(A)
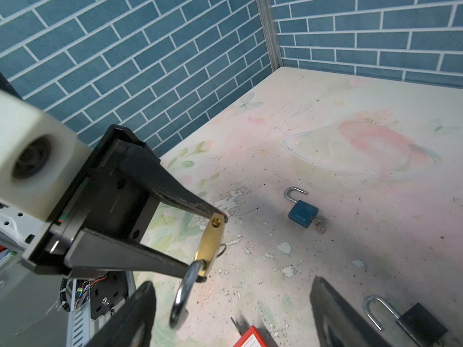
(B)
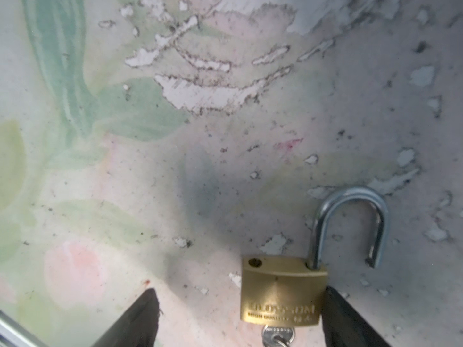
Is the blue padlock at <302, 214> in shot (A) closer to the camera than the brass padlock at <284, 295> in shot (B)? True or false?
False.
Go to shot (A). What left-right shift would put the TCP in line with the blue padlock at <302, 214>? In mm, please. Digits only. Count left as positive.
-123
